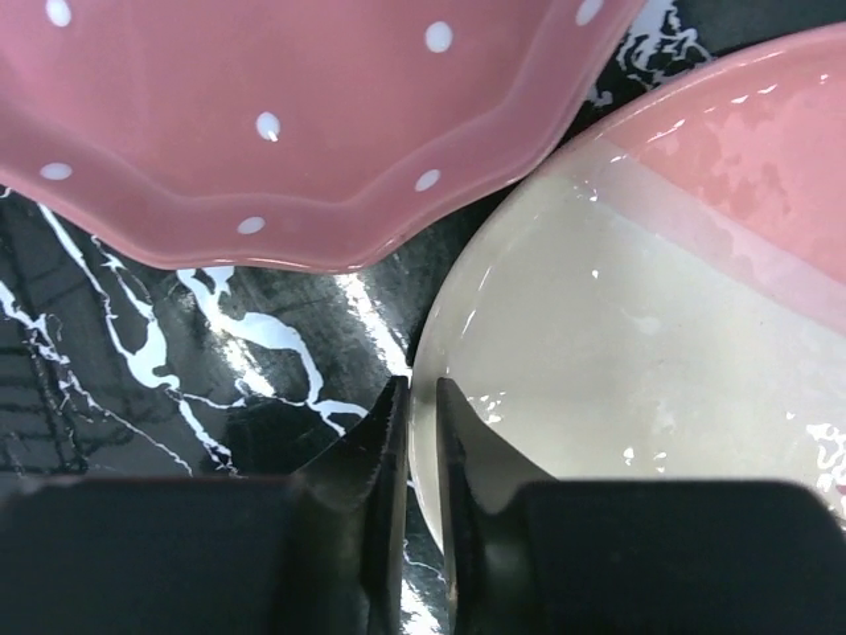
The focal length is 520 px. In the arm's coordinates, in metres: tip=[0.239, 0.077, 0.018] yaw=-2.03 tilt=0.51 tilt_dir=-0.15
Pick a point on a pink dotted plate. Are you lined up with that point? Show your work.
Pink dotted plate: pixel (295, 135)
Where the gripper would land: (425, 382)
Gap right in the image ≈ -0.030 m
Gap up in the image ≈ 0.069 m
Image right, in the arm's axes = (cos(yaw), sin(yaw)) = (cos(-2.03), sin(-2.03)) = (-0.443, -0.896)
Image up, in the arm's axes = (-sin(yaw), cos(yaw)) = (0.896, -0.443)
Move = gap right × image right + gap up × image up = -0.030 × (-0.443, -0.896) + 0.069 × (0.896, -0.443) = (0.075, -0.004) m
New position = tip + move = (0.239, 0.077) + (0.075, -0.004) = (0.314, 0.073) m
Length of the move = √(0.075² + (-0.004)²) = 0.075 m
Lined up (within 0.02 m)? 0.075 ≥ 0.02, so no
